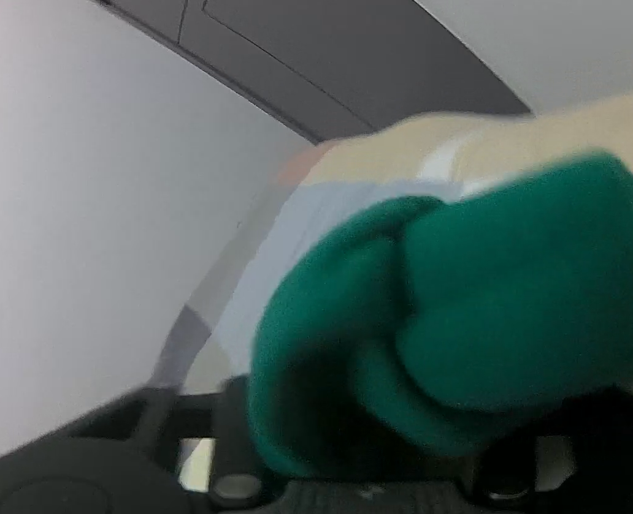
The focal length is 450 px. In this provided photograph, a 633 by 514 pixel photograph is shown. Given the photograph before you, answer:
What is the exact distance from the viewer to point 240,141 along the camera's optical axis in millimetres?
1623

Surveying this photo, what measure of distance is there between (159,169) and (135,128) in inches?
6.97

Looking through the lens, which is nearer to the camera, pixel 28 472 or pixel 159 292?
pixel 28 472

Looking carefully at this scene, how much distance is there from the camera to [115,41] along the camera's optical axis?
143.6 cm

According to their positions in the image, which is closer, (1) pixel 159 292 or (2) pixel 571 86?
(2) pixel 571 86

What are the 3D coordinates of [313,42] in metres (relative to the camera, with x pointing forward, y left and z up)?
(1.072, 0.020, 0.542)

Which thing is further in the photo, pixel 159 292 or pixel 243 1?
pixel 159 292

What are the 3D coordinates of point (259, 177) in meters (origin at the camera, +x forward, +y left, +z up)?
(1.658, 0.211, 0.288)

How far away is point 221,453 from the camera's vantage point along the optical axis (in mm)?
68

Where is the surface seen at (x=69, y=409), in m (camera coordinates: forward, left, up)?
(1.466, 0.941, -0.564)

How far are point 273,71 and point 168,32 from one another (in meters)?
0.449

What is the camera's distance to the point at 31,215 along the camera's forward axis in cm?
139.6

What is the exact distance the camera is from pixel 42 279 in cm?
142.1

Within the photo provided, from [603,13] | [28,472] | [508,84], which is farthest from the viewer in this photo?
[508,84]

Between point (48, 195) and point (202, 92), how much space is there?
2.204 ft

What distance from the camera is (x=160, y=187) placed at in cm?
154.4

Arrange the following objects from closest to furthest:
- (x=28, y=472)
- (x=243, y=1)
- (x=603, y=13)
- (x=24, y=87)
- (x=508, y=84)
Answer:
(x=28, y=472), (x=603, y=13), (x=508, y=84), (x=243, y=1), (x=24, y=87)

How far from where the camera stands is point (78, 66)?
1402 millimetres

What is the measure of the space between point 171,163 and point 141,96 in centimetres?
27.5

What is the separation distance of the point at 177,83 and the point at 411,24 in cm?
100.8

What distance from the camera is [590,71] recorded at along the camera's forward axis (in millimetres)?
644

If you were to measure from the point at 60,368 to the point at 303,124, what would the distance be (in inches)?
49.74

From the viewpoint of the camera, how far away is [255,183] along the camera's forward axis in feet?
5.421
